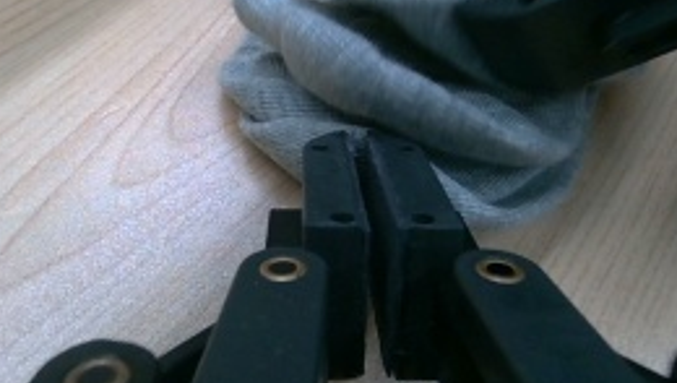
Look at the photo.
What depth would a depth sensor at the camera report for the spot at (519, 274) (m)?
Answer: The camera is 0.069 m from the spot at (519, 274).
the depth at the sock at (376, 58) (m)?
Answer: The camera is 0.093 m from the sock at (376, 58).
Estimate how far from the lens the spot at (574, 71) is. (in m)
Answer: Depth: 0.092 m.
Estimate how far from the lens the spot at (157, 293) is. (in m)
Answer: It's about 0.104 m away.
